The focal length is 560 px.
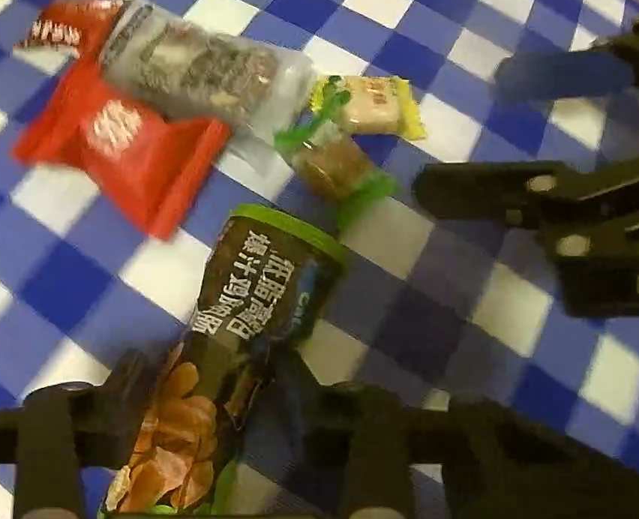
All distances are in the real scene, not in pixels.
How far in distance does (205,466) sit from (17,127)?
0.156m

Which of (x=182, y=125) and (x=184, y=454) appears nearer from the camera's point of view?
(x=184, y=454)

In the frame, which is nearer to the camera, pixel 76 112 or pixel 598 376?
pixel 76 112

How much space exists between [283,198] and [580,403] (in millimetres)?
139

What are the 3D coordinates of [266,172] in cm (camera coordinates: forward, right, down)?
(20.8, -2.0, -3.3)

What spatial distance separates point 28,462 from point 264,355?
9.0cm

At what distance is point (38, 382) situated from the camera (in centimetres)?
16.6

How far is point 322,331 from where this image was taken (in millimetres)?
189

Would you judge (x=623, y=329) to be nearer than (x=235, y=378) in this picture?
No

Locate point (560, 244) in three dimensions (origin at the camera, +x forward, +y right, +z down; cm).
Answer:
(12.2, 5.7, -0.3)

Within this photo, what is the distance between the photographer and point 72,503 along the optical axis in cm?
6.2

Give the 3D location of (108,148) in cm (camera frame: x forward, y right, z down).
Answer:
(17.3, -6.9, -3.7)

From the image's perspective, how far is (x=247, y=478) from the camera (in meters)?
0.167

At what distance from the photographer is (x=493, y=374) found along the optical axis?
0.633 ft

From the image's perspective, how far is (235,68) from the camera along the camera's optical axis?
0.651ft

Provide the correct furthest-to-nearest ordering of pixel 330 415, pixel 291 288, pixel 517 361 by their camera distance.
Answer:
pixel 517 361 > pixel 291 288 > pixel 330 415

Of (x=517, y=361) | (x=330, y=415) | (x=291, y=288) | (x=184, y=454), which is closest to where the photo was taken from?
(x=330, y=415)

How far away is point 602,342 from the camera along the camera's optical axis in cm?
20.4

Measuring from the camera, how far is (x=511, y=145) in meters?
0.232

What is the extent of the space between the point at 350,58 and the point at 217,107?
0.074 meters

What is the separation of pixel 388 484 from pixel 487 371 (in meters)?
0.131

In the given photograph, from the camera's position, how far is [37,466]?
68 millimetres

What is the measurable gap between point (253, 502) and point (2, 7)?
0.248 m
